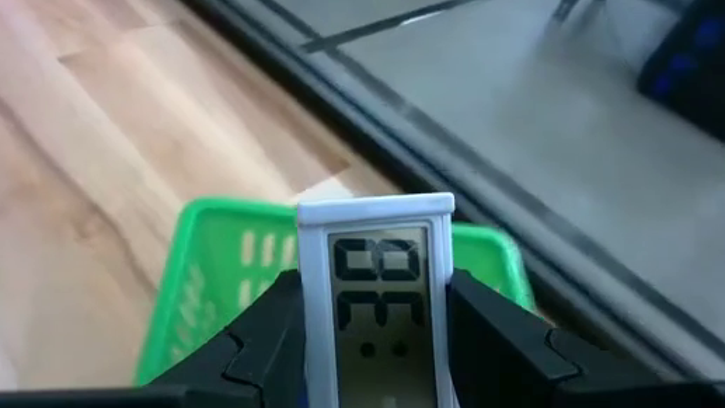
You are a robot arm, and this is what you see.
Prompt: how much further back is the spot at pixel column 110, row 70 compared to the green basket at column 197, row 292
[A] 0.123 m
[B] 0.071 m
Response: A

Prompt: What's the depth of the spot at pixel column 314, row 100 in this frame?
[A] 0.794 m
[B] 0.463 m
[C] 0.270 m
[D] 0.158 m
Response: C

Prompt: Which has the lower depth value, the spot at pixel column 612, row 31 or the grey digit display at column 376, row 318?
[A] the spot at pixel column 612, row 31
[B] the grey digit display at column 376, row 318
Response: B

Prompt: Range to the spot at pixel column 721, row 227?
[A] 3.548 m
[B] 1.622 m
Response: B

Prompt: Guess how far the spot at pixel column 449, row 206 is from the lens.
[A] 0.055 m
[B] 0.018 m
[C] 0.031 m
[D] 0.096 m
Response: D

Prompt: Work out how far the spot at pixel column 373, row 23 is from the camera's viewpoint.
[A] 3.870 m
[B] 1.076 m
[C] 2.040 m
[D] 0.567 m
Response: C

